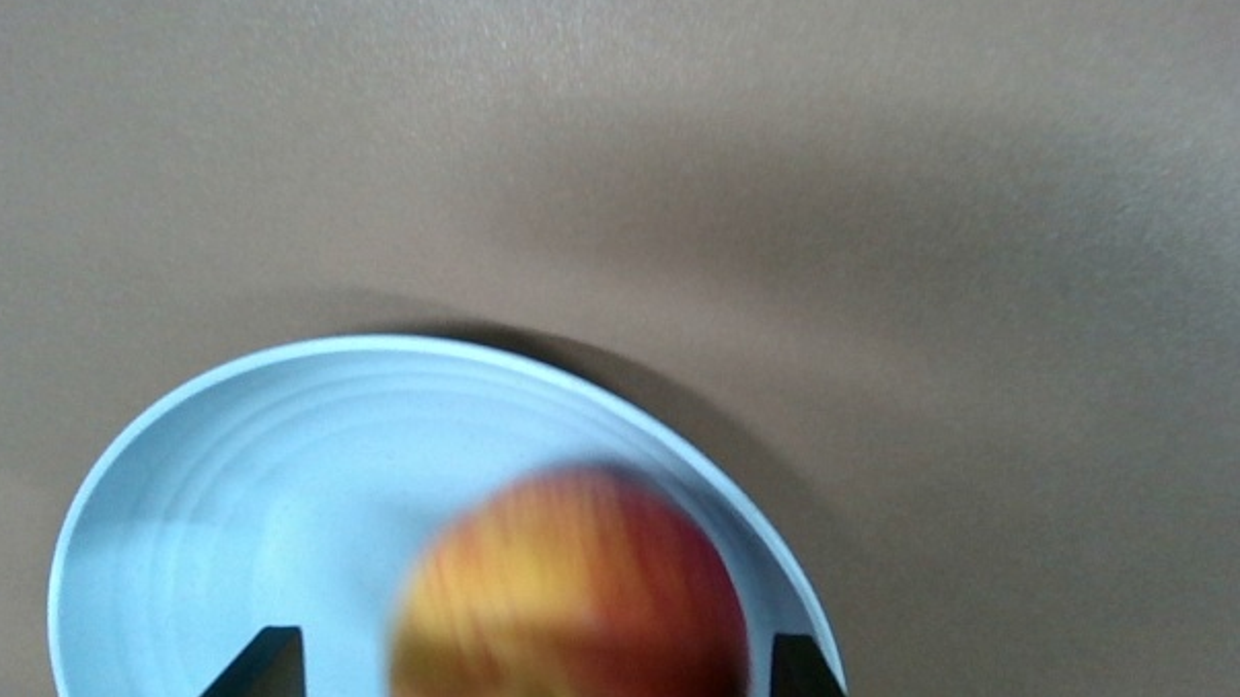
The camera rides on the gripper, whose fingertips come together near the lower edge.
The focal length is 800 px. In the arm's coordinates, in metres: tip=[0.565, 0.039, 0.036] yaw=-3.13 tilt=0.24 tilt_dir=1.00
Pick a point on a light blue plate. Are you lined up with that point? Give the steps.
Light blue plate: at (235, 535)
Spot straight below the gripper: (538, 680)
Gap right in the picture ≈ -0.088 m
Gap up in the picture ≈ 0.009 m
Picture right, in the arm's axes = (cos(yaw), sin(yaw)) = (cos(-3.13), sin(-3.13)) = (-1.000, -0.012)
Picture up, in the arm's axes = (-sin(yaw), cos(yaw)) = (0.012, -1.000)
Move = gap right * picture right + gap up * picture up = -0.088 * (-1.000, -0.012) + 0.009 * (0.012, -1.000) = (0.088, -0.008) m
Goal = tip + move = (0.565, 0.039) + (0.088, -0.008) = (0.653, 0.031) m
Distance to move = sqrt(0.088^2 + (-0.008)^2) = 0.088 m
Lined up (within 0.02 m)? 0.088 >= 0.02, so no
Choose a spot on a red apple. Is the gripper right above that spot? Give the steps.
Red apple: at (572, 689)
Spot straight below the gripper: (538, 680)
Gap right in the picture ≈ 0.010 m
Gap up in the picture ≈ 0.011 m
Picture right, in the arm's axes = (cos(yaw), sin(yaw)) = (cos(-3.13), sin(-3.13)) = (-1.000, -0.012)
Picture up, in the arm's axes = (-sin(yaw), cos(yaw)) = (0.012, -1.000)
Move = gap right * picture right + gap up * picture up = 0.010 * (-1.000, -0.012) + 0.011 * (0.012, -1.000) = (-0.010, -0.011) m
Goal = tip + move = (0.565, 0.039) + (-0.010, -0.011) = (0.555, 0.028) m
Distance to move = sqrt((-0.010)^2 + (-0.011)^2) = 0.015 m
Lined up (within 0.02 m)? 0.015 < 0.02, so yes
